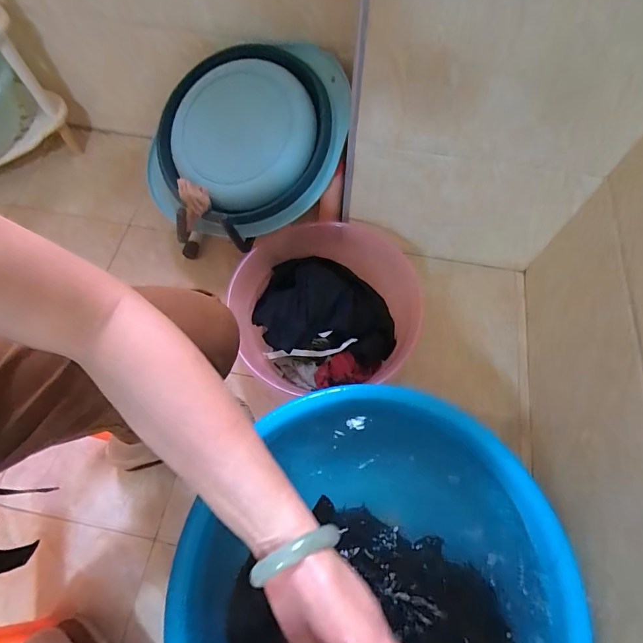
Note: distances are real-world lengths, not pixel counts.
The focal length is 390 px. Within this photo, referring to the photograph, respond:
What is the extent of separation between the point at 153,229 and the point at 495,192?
734mm

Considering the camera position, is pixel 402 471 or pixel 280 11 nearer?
pixel 402 471

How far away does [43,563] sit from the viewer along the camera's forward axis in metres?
0.64

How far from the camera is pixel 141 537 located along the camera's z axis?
0.66 meters

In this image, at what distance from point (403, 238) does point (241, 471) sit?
25.87 inches

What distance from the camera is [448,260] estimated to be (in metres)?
0.86

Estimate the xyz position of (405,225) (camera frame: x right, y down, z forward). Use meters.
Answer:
(0.172, -0.198, 0.786)

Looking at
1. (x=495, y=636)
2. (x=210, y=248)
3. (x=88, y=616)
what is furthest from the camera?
(x=210, y=248)

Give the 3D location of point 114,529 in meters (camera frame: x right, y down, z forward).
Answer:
(-0.347, 0.348, 0.669)

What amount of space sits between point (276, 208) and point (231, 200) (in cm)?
8.2

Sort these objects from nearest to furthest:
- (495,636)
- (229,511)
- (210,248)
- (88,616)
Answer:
(229,511)
(495,636)
(88,616)
(210,248)

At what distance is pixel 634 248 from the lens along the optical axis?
53.1cm

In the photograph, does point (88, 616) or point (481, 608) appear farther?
point (88, 616)

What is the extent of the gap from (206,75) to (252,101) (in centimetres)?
13.2

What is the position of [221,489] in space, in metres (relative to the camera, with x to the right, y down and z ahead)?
(-0.071, 0.118, 0.281)

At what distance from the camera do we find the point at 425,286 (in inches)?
34.52

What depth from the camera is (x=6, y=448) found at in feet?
1.24

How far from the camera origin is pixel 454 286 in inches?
33.93

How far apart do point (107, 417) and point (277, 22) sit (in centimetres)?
69.2

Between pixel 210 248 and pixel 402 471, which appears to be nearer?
pixel 402 471

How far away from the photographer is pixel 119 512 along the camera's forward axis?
0.68 metres

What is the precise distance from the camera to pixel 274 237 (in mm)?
763

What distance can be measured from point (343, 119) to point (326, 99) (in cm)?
4.3
